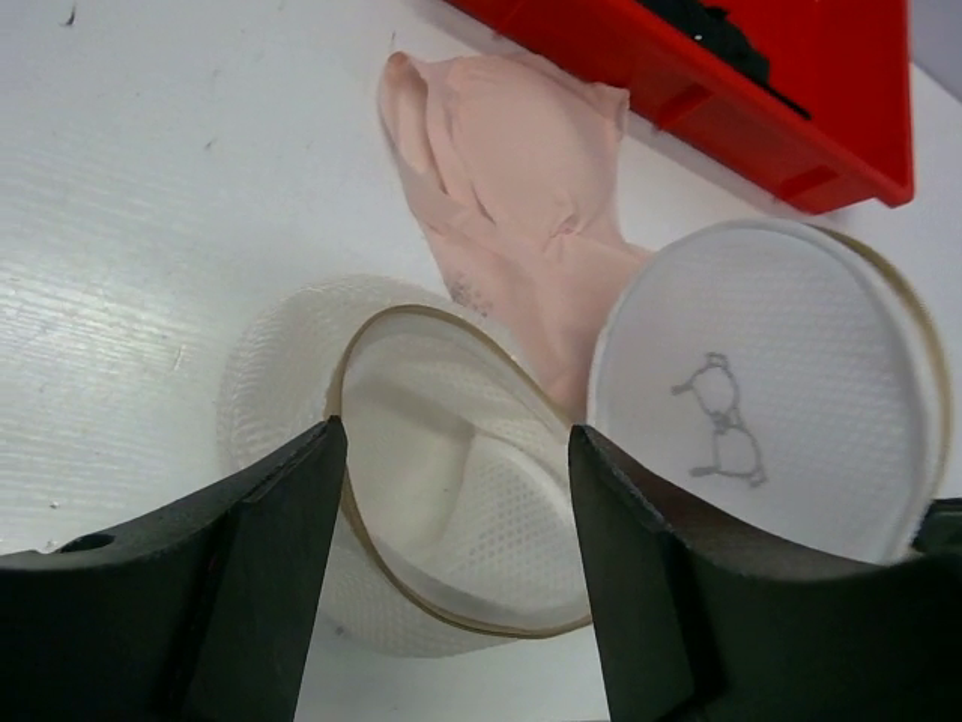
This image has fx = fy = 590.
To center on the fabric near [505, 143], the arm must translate right.
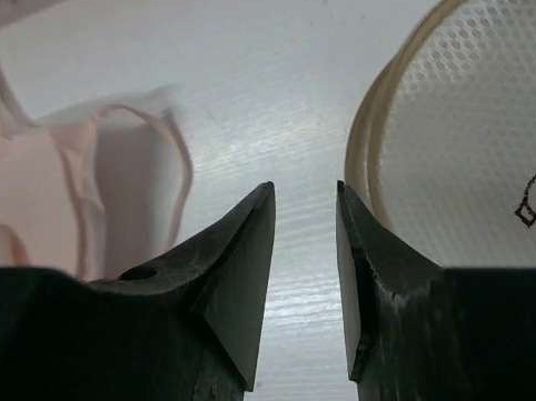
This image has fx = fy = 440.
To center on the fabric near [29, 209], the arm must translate left.
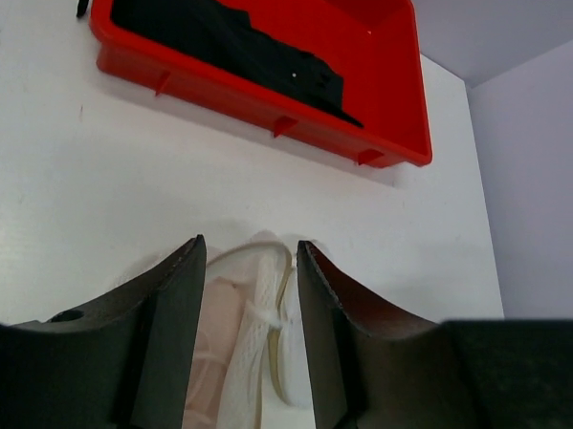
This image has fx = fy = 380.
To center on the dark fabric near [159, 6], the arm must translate left.
